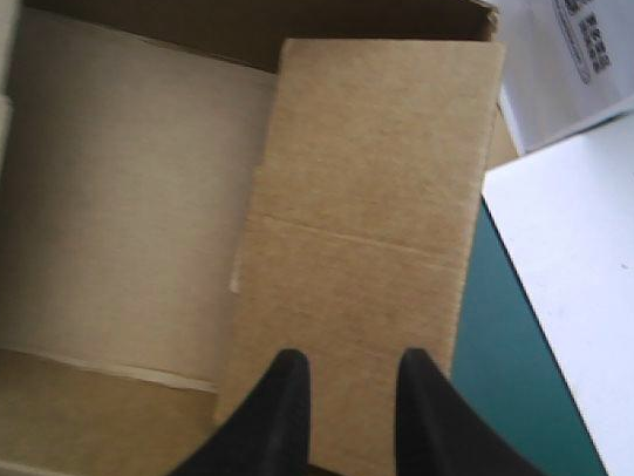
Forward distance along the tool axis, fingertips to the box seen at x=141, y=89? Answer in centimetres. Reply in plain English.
21.9 cm along the approach axis.
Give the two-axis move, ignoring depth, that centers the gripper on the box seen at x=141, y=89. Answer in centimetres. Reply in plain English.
The offset is 11.2 cm left and 3.7 cm up.
